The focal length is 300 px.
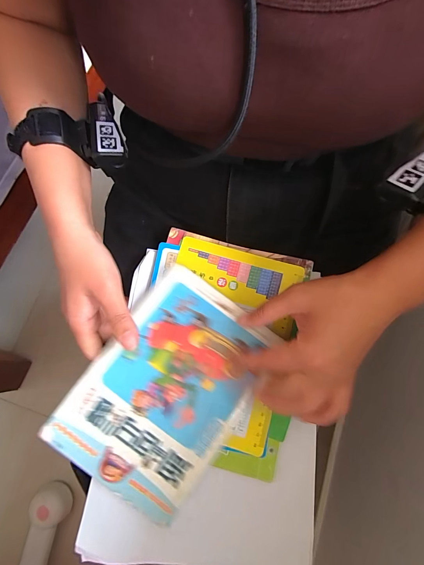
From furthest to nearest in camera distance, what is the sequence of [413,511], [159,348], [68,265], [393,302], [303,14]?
[413,511] → [159,348] → [68,265] → [393,302] → [303,14]

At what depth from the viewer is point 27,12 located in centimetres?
26.5

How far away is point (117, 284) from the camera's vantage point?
27.8 cm

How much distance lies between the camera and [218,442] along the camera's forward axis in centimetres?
29.2

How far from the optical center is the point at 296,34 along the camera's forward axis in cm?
16.7

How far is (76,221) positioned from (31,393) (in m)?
0.754

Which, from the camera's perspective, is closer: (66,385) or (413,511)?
(413,511)

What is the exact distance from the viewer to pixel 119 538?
0.936 feet

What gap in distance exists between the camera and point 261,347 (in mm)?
306

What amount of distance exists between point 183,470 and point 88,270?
0.212m

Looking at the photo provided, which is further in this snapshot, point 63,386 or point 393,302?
point 63,386

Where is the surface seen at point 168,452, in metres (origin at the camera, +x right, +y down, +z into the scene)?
(-0.042, 0.166, 0.288)

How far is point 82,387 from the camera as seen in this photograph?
0.947ft

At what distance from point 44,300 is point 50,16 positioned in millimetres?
780

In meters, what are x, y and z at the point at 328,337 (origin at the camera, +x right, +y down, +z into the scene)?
(0.093, 0.044, 0.236)

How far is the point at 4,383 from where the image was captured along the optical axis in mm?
751

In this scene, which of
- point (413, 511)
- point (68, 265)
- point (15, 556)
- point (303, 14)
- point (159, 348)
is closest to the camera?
point (303, 14)

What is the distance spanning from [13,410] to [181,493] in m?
0.742

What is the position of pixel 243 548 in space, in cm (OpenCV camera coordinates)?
(3.1, 26.2, 29.2)

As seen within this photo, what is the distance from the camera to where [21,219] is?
623 mm

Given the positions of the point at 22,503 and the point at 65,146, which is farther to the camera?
the point at 22,503

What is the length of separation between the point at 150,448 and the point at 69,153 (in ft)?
0.979

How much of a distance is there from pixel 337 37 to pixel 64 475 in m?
1.012
